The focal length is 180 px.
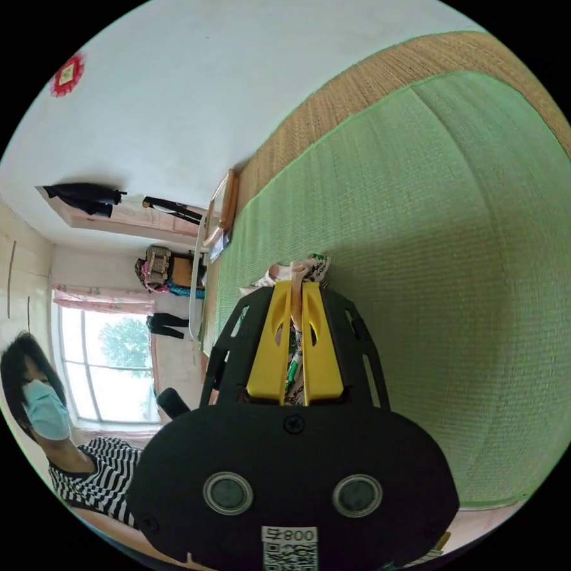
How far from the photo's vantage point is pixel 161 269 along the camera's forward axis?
1973 millimetres

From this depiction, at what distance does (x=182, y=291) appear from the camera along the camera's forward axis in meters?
2.360

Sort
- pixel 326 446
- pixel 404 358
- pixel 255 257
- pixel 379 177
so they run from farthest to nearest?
pixel 255 257 > pixel 379 177 > pixel 404 358 > pixel 326 446

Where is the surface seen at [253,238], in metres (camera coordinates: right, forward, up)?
(-0.109, 0.591, 0.160)

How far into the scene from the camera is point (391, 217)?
225 mm

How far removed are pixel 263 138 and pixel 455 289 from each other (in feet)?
2.764

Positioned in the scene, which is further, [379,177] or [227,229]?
[227,229]

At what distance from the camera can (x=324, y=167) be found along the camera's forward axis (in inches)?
13.57

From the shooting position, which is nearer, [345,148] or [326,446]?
[326,446]

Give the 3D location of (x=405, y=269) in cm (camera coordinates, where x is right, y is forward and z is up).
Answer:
(15.8, 20.4, 2.2)

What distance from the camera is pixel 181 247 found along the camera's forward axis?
2.072m

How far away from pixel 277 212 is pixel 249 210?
0.744ft

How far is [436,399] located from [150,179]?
1433mm

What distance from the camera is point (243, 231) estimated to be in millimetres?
674

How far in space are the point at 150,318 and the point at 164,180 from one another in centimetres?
244.8

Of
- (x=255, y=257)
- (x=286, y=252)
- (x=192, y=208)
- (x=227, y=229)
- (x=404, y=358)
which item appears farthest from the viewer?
(x=192, y=208)

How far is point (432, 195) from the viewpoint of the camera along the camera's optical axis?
17.1 centimetres

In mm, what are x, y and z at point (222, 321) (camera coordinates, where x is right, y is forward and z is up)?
(-282, 761, -157)

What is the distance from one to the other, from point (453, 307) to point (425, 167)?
19.8 cm

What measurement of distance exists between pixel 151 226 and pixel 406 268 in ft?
7.458

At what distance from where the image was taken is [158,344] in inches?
99.38

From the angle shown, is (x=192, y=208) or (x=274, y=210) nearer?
(x=274, y=210)

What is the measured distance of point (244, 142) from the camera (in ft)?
2.098
